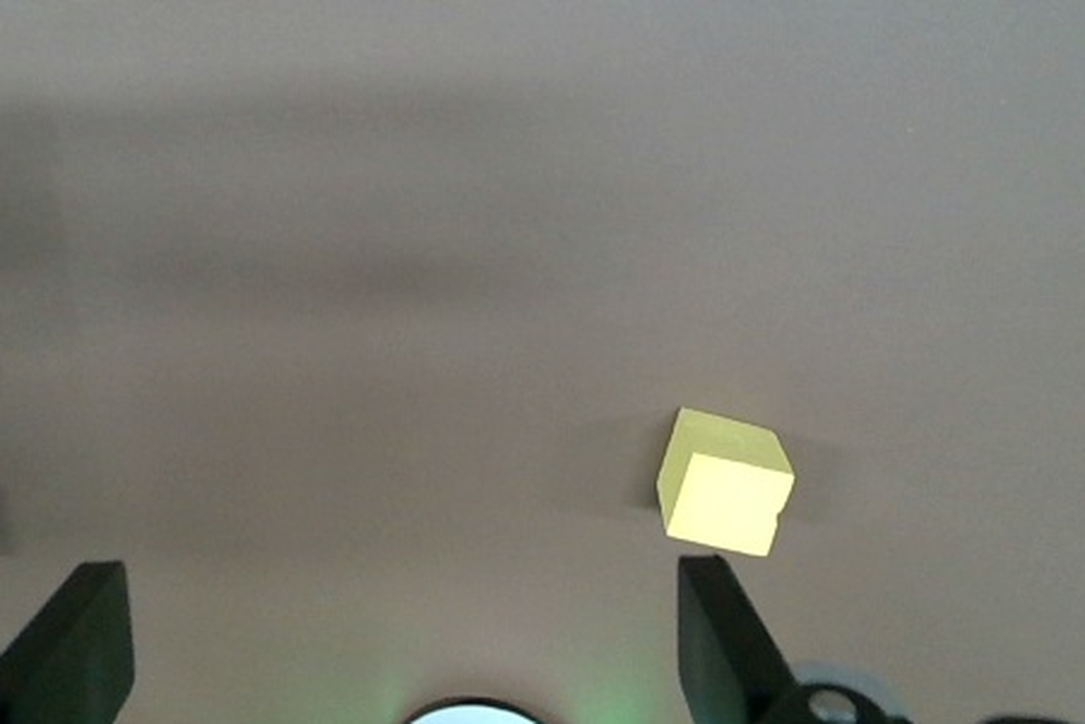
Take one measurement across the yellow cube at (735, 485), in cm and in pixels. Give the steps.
Actual span ≈ 7.4 cm
Edges: (663, 469), (784, 497)
Span in the image = √((784 - 663)² + (497 - 469)²) = 124 px
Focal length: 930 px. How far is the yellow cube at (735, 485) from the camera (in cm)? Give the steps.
Distance = focal length × actual span / span in the image = 930 × 7.4 / 124 = 55.5 cm
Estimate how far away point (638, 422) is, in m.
0.607
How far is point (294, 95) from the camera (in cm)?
56.6
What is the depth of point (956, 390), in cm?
58.0
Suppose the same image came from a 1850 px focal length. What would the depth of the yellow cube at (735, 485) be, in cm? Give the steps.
Distance = focal length × actual span / span in the image = 1850 × 7.4 / 124 = 110.4 cm
